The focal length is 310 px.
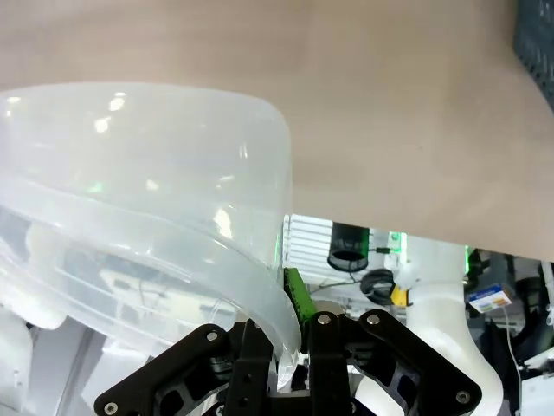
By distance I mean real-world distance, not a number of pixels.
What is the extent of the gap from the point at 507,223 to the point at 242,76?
1.241ft

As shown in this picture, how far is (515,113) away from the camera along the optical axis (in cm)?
23.1

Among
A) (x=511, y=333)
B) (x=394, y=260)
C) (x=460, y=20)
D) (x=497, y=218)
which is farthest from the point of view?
(x=511, y=333)

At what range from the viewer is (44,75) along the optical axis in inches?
11.73

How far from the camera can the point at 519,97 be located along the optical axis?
217 millimetres

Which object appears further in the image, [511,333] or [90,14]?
[511,333]

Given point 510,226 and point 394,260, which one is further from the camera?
point 394,260

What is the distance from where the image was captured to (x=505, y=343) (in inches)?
66.54

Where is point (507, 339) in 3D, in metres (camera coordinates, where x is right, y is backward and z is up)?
(1.678, -1.718, -0.912)

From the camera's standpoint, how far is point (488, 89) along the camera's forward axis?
224 millimetres

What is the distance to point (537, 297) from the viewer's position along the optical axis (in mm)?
1733

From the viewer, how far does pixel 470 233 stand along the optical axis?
1.237 ft

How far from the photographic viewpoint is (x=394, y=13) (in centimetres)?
20.0

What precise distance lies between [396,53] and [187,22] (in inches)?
7.31

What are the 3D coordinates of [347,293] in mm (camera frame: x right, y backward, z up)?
(203, -878, -230)

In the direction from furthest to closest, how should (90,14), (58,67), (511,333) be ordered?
(511,333) > (58,67) > (90,14)

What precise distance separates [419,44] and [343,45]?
6.5 cm

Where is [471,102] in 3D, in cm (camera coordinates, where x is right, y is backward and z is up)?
(18.0, -24.0, 10.3)

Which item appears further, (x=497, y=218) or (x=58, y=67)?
(x=497, y=218)

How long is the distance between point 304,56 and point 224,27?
75 millimetres

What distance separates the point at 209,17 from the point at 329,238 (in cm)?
47.4

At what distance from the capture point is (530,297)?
5.881 ft
